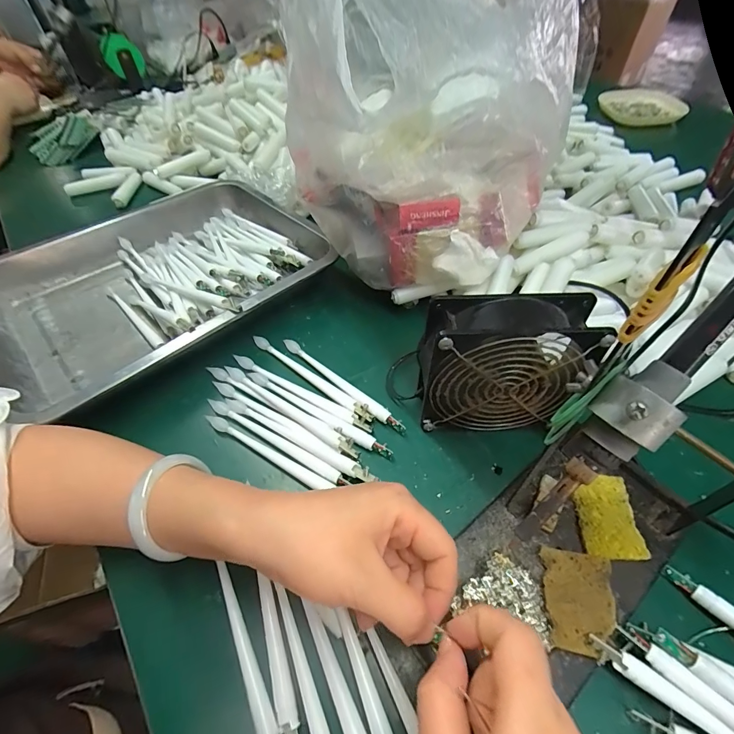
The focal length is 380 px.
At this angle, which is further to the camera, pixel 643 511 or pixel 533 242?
pixel 533 242

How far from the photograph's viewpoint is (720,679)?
20.4cm

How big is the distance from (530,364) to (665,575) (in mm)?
166

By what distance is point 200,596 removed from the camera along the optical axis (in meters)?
0.261

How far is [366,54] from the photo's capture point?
0.345 meters

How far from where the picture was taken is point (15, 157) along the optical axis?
63.5cm

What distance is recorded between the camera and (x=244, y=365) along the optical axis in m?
0.376

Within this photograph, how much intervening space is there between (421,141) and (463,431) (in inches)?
10.08

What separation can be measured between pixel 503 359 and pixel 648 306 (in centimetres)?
12.8

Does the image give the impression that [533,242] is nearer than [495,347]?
No

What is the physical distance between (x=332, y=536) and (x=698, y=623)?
0.244m

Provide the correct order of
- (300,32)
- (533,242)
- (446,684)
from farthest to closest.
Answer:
1. (533,242)
2. (300,32)
3. (446,684)

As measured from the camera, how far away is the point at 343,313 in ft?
1.389

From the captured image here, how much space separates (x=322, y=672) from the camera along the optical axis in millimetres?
224

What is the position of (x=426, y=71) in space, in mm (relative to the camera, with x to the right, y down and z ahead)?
(36, -180, 234)

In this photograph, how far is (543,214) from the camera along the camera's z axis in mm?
405

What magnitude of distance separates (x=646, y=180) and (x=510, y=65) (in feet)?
1.312

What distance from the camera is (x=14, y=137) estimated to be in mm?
632

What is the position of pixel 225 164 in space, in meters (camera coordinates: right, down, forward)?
(-0.214, -0.306, 0.579)

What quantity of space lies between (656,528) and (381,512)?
0.683 ft

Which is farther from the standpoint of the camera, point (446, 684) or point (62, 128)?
point (62, 128)

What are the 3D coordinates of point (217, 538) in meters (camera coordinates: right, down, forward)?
(-0.076, 0.087, 0.194)

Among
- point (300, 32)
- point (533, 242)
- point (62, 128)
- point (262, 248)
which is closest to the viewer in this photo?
point (300, 32)
